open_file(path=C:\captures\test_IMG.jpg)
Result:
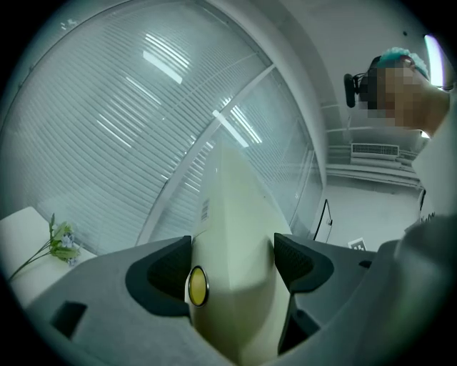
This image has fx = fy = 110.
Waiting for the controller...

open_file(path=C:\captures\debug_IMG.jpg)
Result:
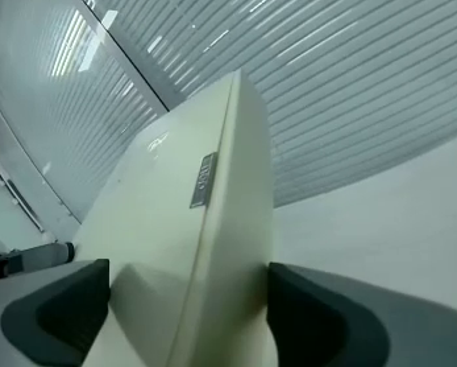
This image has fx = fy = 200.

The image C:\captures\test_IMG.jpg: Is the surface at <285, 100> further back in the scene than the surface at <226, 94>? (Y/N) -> Y.
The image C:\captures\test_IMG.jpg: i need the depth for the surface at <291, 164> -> About 882 mm.
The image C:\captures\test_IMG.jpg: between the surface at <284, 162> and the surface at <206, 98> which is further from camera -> The surface at <284, 162>.
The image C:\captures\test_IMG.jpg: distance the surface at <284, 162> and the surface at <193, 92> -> About 776 mm.
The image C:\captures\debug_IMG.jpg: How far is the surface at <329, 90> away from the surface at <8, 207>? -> About 3581 mm.
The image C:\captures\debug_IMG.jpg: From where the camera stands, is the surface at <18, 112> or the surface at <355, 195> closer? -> The surface at <355, 195>.
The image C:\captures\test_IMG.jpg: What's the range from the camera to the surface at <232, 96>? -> About 471 mm.
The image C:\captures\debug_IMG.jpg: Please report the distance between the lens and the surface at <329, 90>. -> About 343 mm.
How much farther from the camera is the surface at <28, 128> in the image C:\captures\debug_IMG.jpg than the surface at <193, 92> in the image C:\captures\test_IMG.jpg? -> 340 mm.
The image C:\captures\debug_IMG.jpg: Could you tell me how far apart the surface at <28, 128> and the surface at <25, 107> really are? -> About 144 mm.
